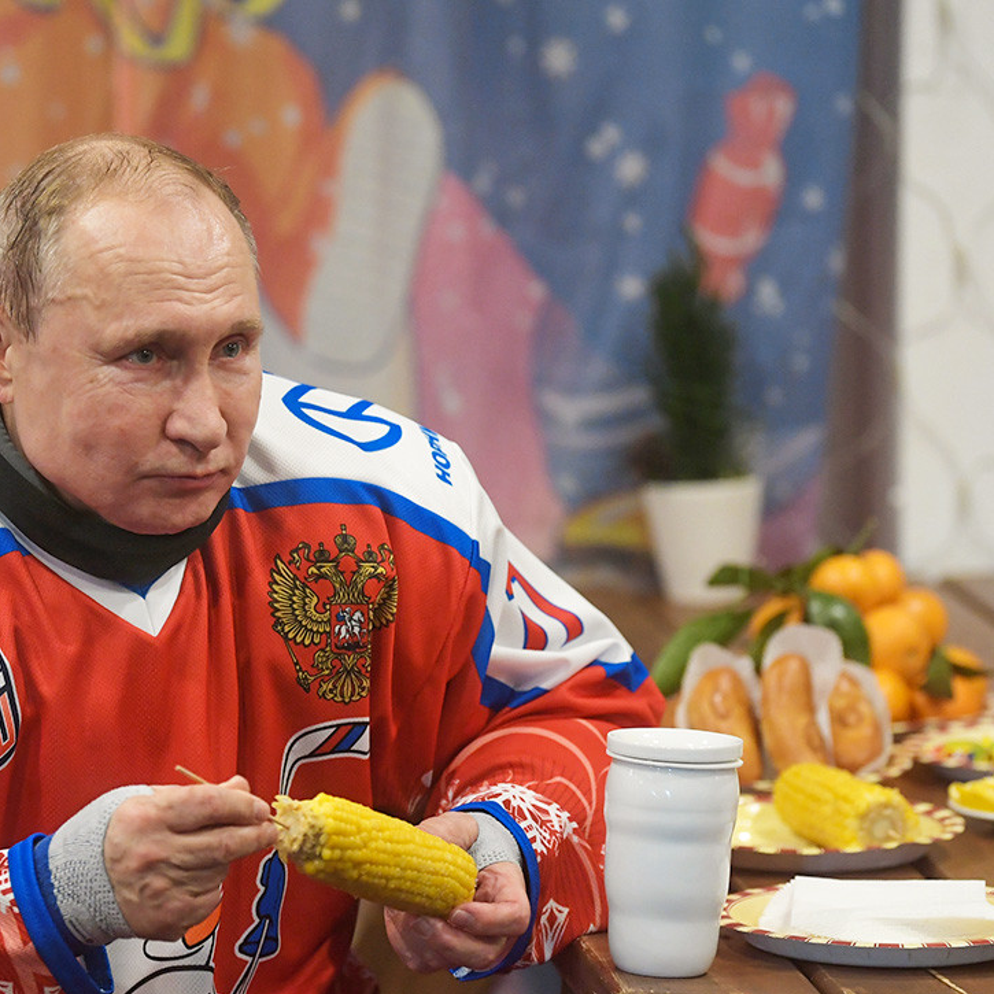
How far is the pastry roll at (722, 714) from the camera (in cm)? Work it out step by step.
Edges: (708, 670), (746, 784)
Physical size ≈ 8.5 cm
Size in the image = √((746 - 708)² + (784 - 670)²) = 120 px
Focal length ≈ 4620 px
Depth = focal length · physical size / size in the image = 4620 · 8.5 / 120 = 327.2 cm
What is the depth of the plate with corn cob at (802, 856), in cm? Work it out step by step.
Edges: (737, 809), (963, 831)
Physical size ≈ 14.7 cm
Size in the image = √((963 - 737)² + (831 - 809)²) = 227 px
Depth = focal length · physical size / size in the image = 4620 · 14.7 / 227 = 299.2 cm
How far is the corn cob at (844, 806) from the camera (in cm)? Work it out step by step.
Edges: (774, 783), (911, 833)
Physical size ≈ 9.5 cm
Size in the image = √((911 - 774)² + (833 - 783)²) = 146 px
Depth = focal length · physical size / size in the image = 4620 · 9.5 / 146 = 300.6 cm
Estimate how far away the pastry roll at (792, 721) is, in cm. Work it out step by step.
Edges: (781, 655), (808, 762)
Physical size ≈ 7.7 cm
Size in the image = √((808 - 781)² + (762 - 655)²) = 110 px
Depth = focal length · physical size / size in the image = 4620 · 7.7 / 110 = 323.4 cm
